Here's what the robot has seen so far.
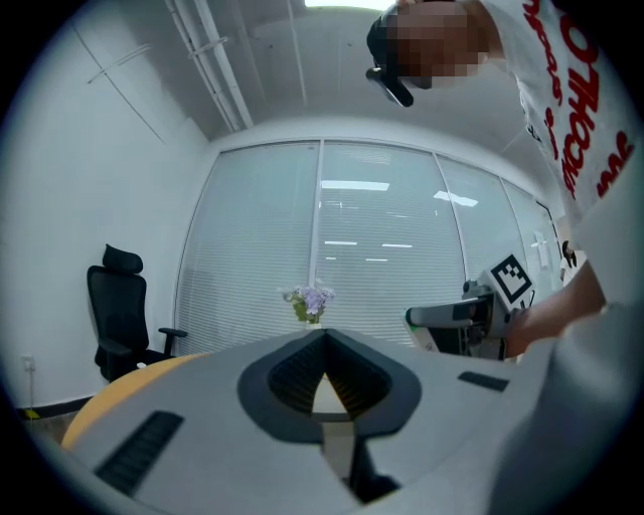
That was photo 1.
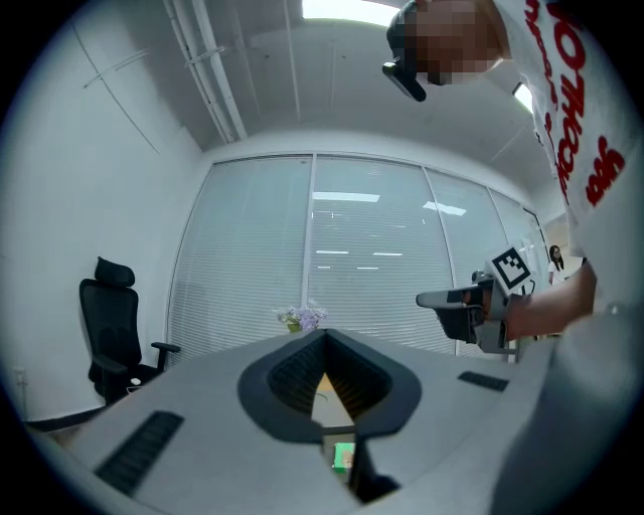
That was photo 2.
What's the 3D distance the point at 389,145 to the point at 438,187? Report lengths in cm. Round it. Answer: 62 cm
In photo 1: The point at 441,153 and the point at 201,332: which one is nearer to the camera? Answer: The point at 201,332
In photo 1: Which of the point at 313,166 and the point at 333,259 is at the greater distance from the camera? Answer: The point at 313,166
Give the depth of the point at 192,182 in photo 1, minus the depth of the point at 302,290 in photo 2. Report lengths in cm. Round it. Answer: 18 cm
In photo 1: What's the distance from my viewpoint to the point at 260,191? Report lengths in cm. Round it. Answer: 101 cm
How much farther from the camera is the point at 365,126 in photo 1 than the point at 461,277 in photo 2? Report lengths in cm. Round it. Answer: 23 cm
